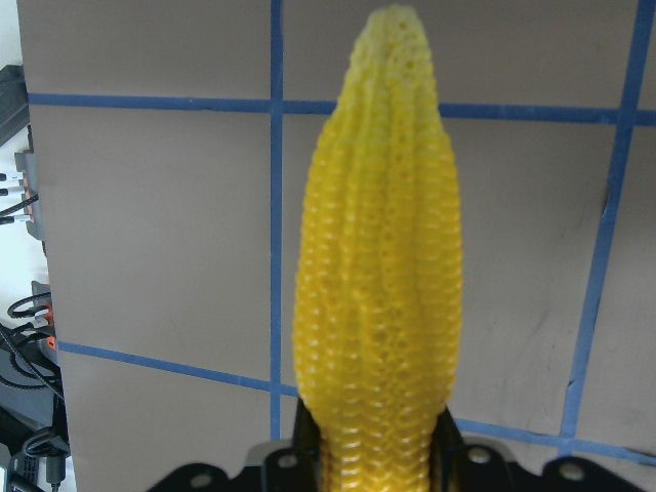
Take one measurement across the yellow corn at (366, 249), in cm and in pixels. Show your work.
True size ≈ 4.0 cm
Endpoints: (301, 249), (460, 249)
Size in pixels = 460 − 301 = 159 px
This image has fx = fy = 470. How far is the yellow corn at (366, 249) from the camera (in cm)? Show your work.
Depth = focal length × true size / size in pixels = 470 × 4.0 / 159 = 11.8 cm
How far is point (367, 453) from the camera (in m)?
0.116
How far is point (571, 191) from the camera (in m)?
0.318
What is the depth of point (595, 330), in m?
0.335
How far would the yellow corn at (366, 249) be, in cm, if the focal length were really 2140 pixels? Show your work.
Depth = focal length × true size / size in pixels = 2140 × 4.0 / 159 = 53.8 cm
